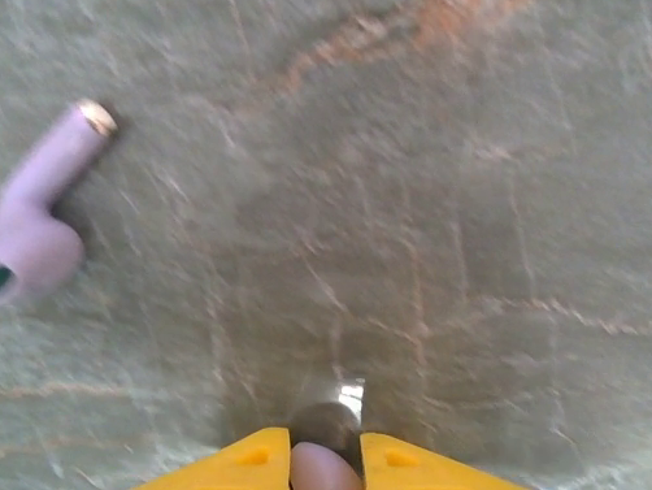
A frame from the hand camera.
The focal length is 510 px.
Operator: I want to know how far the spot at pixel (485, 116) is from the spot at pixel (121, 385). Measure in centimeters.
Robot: That's roughly 7.8 centimeters.
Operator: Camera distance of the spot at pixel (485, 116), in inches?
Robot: Somewhere near 2.9 inches.
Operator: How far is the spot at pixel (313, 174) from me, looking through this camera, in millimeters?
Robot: 78 millimeters.
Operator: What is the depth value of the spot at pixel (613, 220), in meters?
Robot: The camera is 0.076 meters from the spot at pixel (613, 220).
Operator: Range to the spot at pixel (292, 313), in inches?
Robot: Depth: 3.4 inches.
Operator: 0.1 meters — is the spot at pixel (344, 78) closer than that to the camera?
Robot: Yes.
